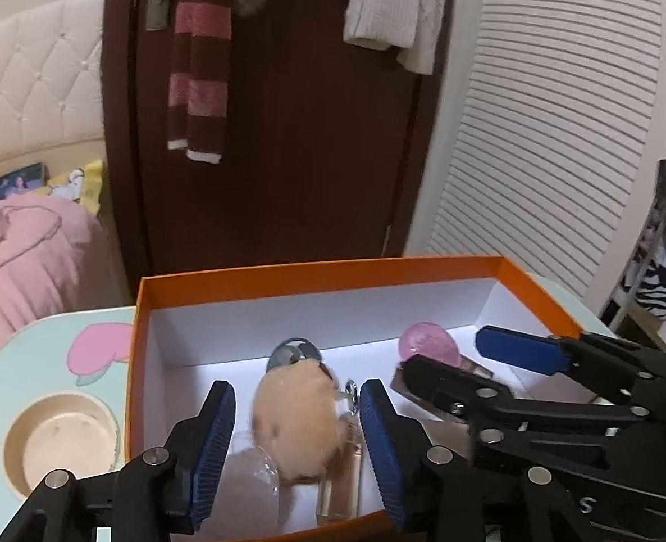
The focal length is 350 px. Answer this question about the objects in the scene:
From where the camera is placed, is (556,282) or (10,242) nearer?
(10,242)

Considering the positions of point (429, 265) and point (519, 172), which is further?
point (519, 172)

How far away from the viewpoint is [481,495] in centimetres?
5.7

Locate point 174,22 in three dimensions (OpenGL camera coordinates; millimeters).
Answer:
(-295, 510, -509)

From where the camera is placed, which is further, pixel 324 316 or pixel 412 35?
pixel 412 35

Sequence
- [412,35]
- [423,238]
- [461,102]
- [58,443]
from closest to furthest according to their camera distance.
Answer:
1. [58,443]
2. [412,35]
3. [461,102]
4. [423,238]

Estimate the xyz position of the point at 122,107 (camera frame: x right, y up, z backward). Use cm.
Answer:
(-41.5, 34.7, -55.5)

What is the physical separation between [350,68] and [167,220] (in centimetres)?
55.8

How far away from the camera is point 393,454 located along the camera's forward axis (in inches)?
2.97

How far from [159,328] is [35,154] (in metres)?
0.714

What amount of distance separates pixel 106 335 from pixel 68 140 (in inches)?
24.53

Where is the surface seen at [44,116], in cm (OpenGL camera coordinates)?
(-58.9, 34.9, -48.2)

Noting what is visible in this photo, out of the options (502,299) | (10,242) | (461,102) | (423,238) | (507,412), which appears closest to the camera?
(507,412)

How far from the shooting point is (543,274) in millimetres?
631

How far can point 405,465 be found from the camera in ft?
0.232

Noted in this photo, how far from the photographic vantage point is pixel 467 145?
0.798m

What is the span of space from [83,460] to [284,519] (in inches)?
4.40

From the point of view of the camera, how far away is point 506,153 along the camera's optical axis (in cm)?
68.6

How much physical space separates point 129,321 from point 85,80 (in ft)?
2.046

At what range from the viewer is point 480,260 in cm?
22.5

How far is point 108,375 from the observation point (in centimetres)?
16.9

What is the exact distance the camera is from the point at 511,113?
64.9 cm

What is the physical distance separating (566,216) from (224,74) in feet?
2.281
